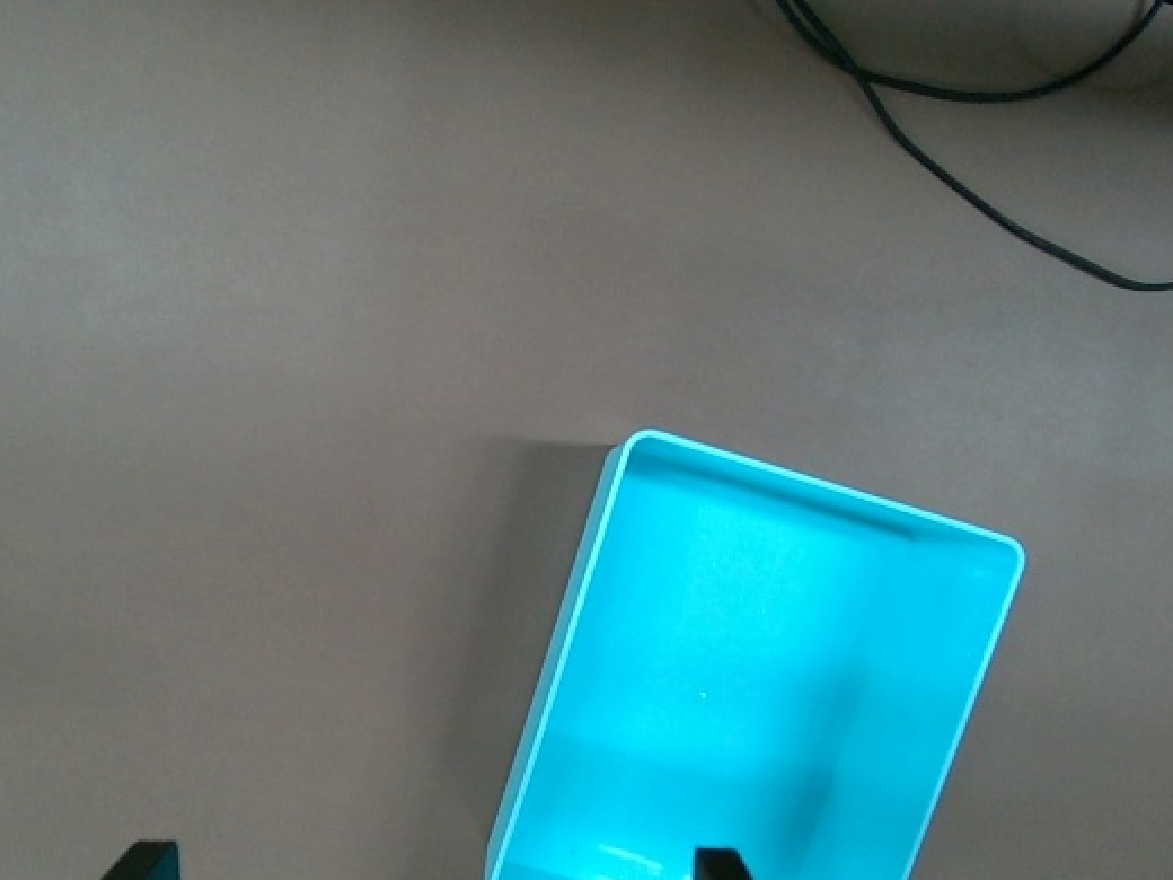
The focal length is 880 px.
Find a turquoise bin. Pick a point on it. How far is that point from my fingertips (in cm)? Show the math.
Where the fingertips would meet: at (444, 863), depth ≈ 16.4 cm
Turquoise bin: at (774, 641), depth ≈ 59.7 cm
Forward = object depth − fingertip depth = 59.7 − 16.4 = 43.3 cm
Right of the fingertips ≈ 19.8 cm
Down from the fingertips ≈ 0.7 cm
Straight-line distance = √(forward² + right² + down²) = √(43.3² + 19.8² + 0.7²) = 47.6 cm
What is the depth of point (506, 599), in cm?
58.6
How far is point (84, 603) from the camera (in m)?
0.57
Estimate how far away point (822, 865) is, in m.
0.60
